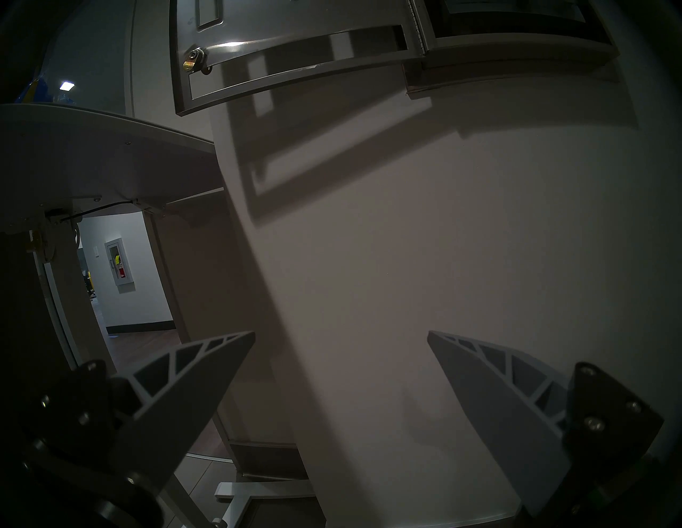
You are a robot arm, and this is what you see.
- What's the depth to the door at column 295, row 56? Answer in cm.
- Roughly 27.3 cm.
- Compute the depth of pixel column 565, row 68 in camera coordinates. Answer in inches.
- Roughly 10.0 in.
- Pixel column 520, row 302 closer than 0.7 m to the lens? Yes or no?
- Yes.
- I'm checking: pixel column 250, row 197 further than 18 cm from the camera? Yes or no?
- Yes.
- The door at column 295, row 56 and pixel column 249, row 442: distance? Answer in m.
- Roughly 1.076 m.
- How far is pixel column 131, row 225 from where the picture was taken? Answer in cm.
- Roughly 256.9 cm.
